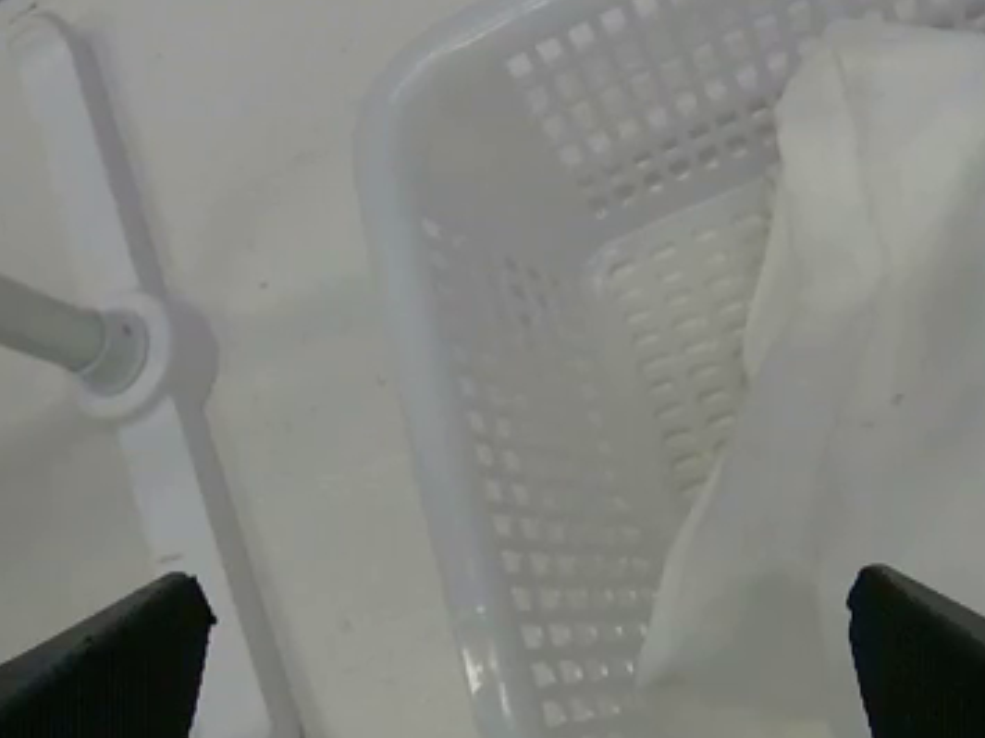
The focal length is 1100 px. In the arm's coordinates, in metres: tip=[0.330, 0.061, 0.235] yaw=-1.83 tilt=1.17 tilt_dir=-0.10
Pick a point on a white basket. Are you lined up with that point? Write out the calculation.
White basket: at (567, 151)
Where the gripper would land if it went straight down: (721, 643)
Gap right in the image ≈ -0.052 m
Gap up in the image ≈ 0.163 m
Image right, in the arm's axes = (cos(yaw), sin(yaw)) = (cos(-1.83), sin(-1.83)) = (-0.256, -0.967)
Image up, in the arm's axes = (-sin(yaw), cos(yaw)) = (0.967, -0.256)
Move = gap right × image right + gap up × image up = -0.052 × (-0.256, -0.967) + 0.163 × (0.967, -0.256) = (0.171, 0.009) m
Target = tip + move = (0.330, 0.061) + (0.171, 0.009) = (0.501, 0.070) m
Distance to move = √(0.171² + 0.009²) = 0.171 m
Lined up (within 0.02 m)? 0.171 ≥ 0.02, so no
